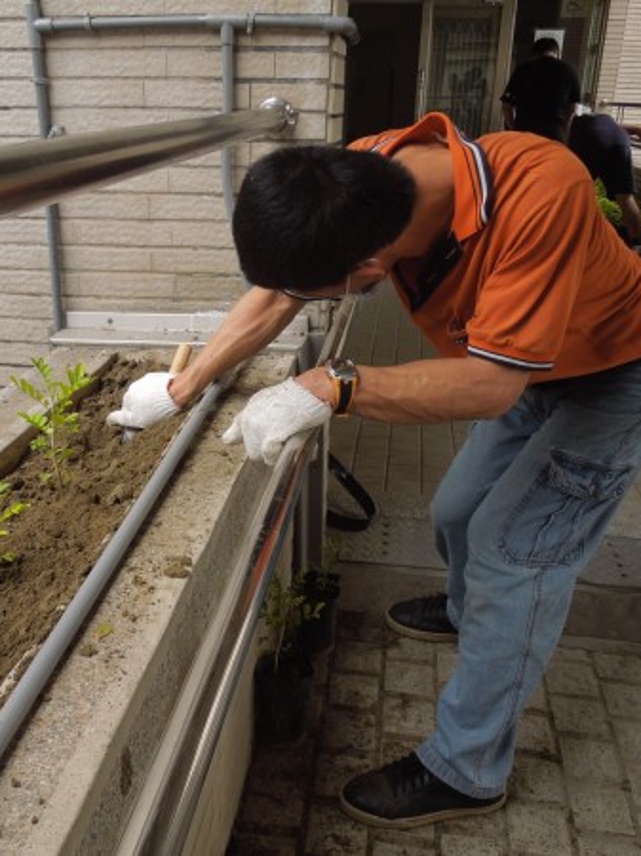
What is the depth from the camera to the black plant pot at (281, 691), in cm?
263.3
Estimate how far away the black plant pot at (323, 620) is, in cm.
293.8
